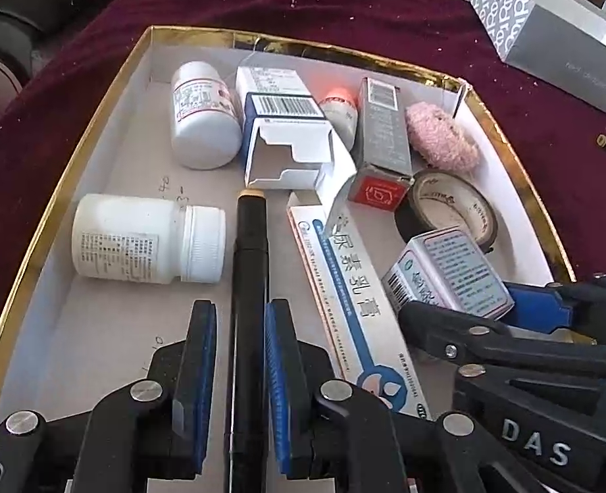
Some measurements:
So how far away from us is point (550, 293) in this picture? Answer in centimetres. 14.4 cm
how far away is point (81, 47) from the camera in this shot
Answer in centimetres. 23.9 cm
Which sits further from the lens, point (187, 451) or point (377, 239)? point (377, 239)
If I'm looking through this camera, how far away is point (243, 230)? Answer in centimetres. 16.8 cm
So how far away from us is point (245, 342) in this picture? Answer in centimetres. 13.9 cm
